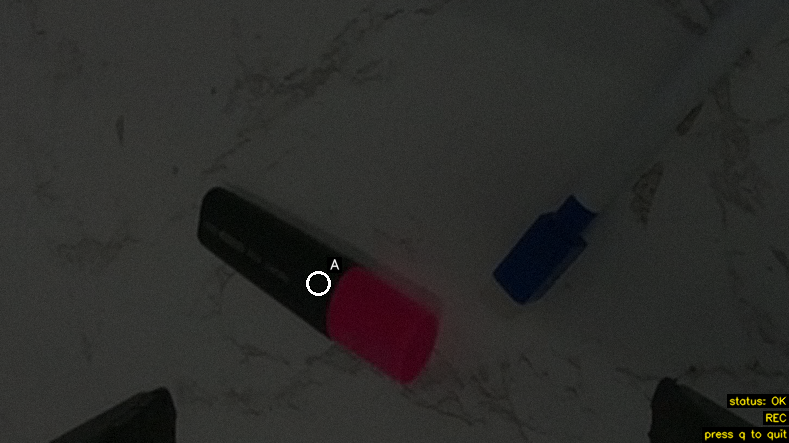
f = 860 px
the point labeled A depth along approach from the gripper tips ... 0.099 m
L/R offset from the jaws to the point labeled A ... Left by 0.031 m
